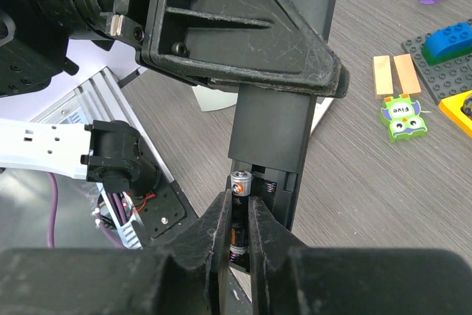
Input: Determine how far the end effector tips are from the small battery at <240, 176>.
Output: Approx. 16 millimetres
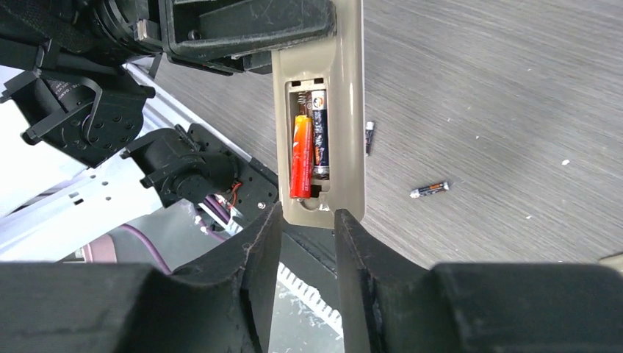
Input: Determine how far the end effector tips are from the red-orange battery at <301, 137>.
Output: Approx. 39 millimetres
